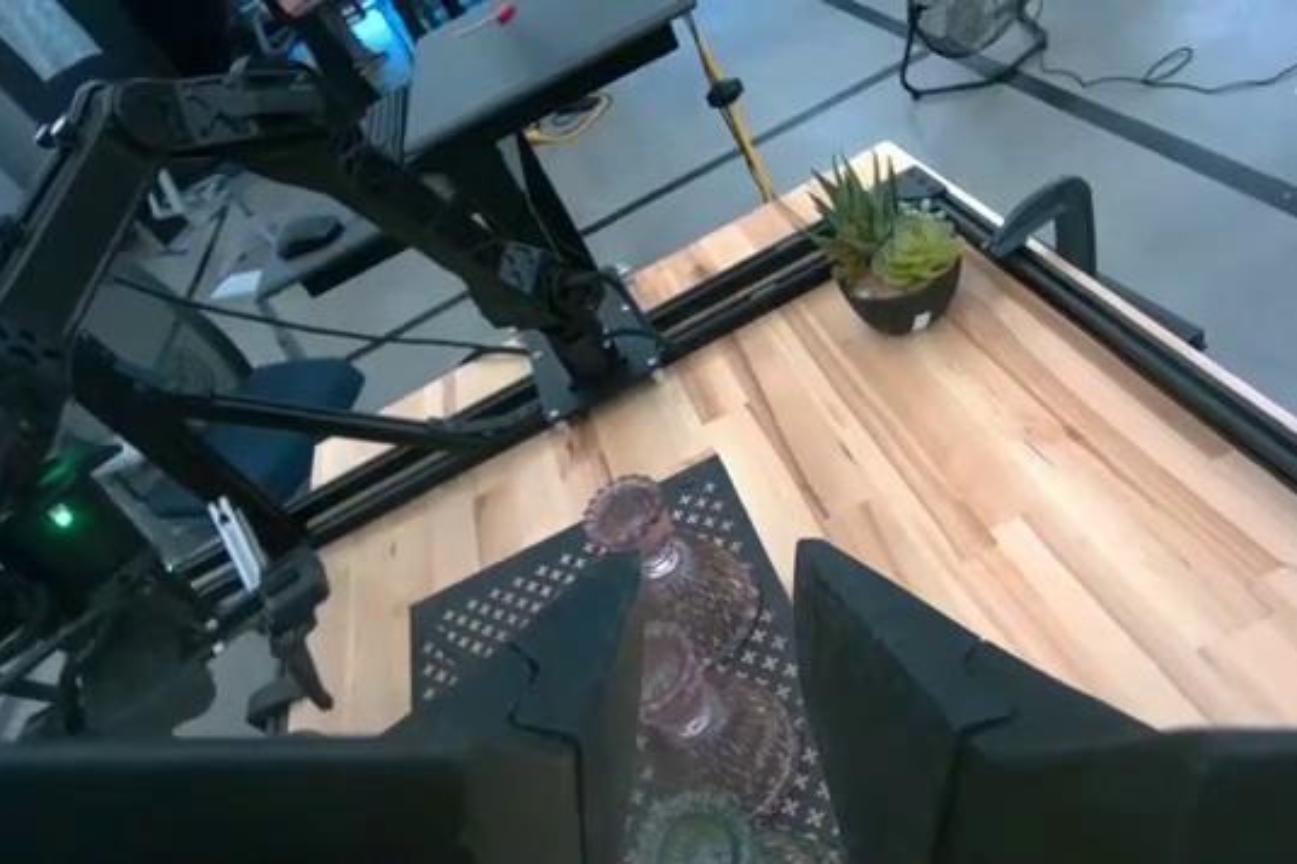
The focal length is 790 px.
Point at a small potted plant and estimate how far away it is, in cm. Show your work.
Pixel: (889, 243)
Opposite edges: (816, 179), (943, 311)
Apparent span = √((943 - 816)² + (311 - 179)²) = 183 px
Real span ≈ 15.9 cm
Depth = focal length · real span / apparent span = 790 · 15.9 / 183 = 68.6 cm
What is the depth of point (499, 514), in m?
0.74
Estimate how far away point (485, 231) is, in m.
0.65
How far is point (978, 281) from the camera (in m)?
0.69
